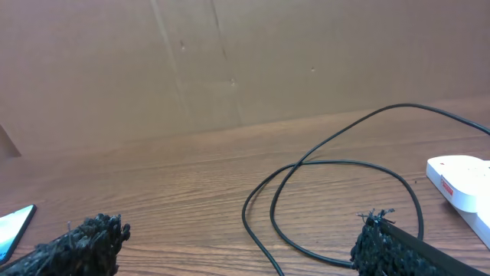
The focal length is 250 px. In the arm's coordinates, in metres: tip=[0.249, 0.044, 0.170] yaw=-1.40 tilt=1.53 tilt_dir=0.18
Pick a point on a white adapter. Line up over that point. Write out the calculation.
White adapter: at (458, 172)
Going straight down, the gripper lands: below the image
Offset right in the image: about 0.224 m
Offset up in the image: about 0.170 m
Image right, in the arm's axes = (cos(yaw), sin(yaw)) = (cos(-1.40), sin(-1.40)) = (0.170, -0.985)
Image up, in the arm's axes = (-sin(yaw), cos(yaw)) = (0.985, 0.170)
Move = offset right * image right + offset up * image up = 0.224 * (0.170, -0.985) + 0.170 * (0.985, 0.170) = (0.206, -0.192) m
Target = tip + move = (0.249, 0.044) + (0.206, -0.192) = (0.455, -0.148) m
Distance to move = sqrt(0.206^2 + (-0.192)^2) = 0.282 m
Lined up to begin with (within 0.02 m)? 0.282 >= 0.02, so no
